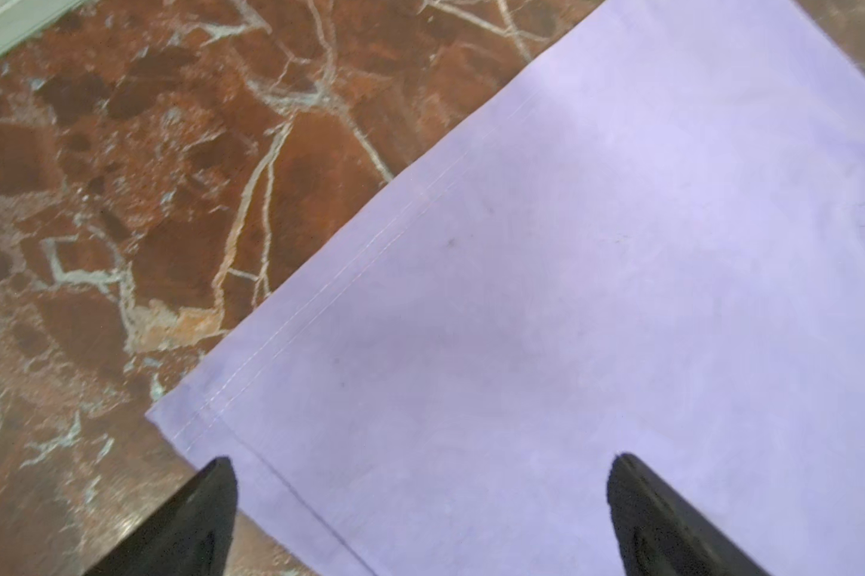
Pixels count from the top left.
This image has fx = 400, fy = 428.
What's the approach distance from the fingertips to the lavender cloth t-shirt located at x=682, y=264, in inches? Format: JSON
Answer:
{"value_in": 5.1}
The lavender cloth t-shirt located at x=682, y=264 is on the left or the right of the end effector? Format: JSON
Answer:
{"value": "right"}
